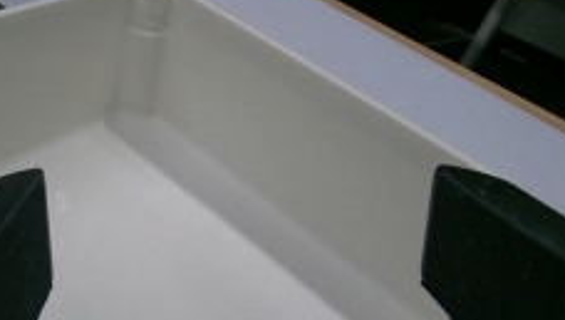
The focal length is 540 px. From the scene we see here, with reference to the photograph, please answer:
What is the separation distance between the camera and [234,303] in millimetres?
237

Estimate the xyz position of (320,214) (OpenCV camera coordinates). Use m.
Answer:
(0.017, 0.026, 0.268)

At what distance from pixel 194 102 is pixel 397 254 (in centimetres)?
12.7

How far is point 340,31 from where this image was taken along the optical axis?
46.6 centimetres

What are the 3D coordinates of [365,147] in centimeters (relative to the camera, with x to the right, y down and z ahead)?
(3.4, -0.5, 24.1)

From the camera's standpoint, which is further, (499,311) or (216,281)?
(216,281)

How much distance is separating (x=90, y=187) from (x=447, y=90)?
0.967 ft

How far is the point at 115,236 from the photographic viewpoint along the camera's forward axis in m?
0.242

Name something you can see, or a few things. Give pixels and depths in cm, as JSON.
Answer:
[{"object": "tray wall", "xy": [40, 75], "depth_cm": 24.2}]

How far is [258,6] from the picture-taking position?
46.0 cm

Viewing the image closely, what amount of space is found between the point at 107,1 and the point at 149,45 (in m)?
0.035

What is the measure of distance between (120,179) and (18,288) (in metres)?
0.197

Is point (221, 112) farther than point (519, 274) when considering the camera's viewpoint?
Yes

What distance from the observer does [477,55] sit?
186.6 centimetres

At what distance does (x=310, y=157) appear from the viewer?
259 millimetres

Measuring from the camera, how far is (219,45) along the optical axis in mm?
265

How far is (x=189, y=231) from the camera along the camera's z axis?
0.258 meters

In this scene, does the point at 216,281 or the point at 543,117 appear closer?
the point at 216,281
